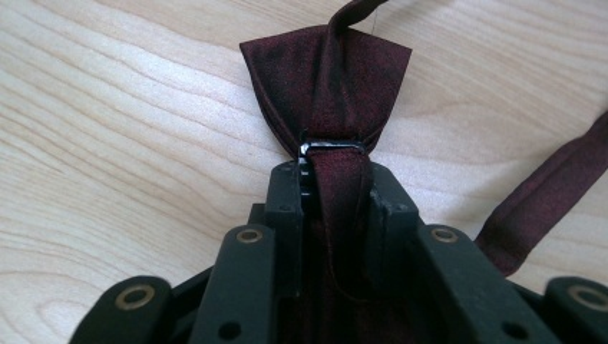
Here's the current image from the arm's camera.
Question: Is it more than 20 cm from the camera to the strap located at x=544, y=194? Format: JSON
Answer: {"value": false}

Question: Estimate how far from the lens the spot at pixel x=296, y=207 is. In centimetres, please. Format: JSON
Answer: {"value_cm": 7}

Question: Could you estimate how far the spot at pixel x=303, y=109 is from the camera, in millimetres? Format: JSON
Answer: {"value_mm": 92}

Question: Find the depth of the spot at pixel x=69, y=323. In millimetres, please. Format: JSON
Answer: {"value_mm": 107}

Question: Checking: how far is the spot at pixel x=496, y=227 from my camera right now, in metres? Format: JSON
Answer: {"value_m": 0.09}

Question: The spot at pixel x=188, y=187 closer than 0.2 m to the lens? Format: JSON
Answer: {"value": true}

